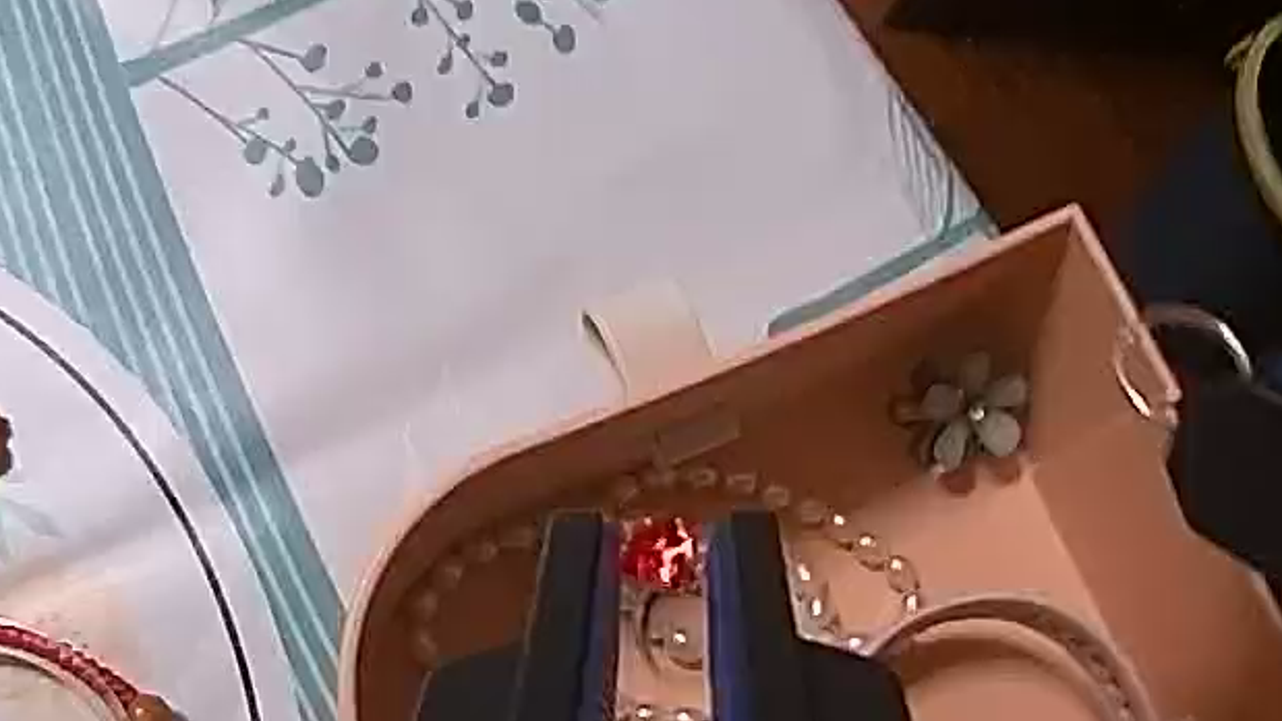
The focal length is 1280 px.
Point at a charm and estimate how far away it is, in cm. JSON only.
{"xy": [962, 407], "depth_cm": 21.7}
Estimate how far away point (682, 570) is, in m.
0.204
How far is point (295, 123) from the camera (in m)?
0.230
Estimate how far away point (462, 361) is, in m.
0.217
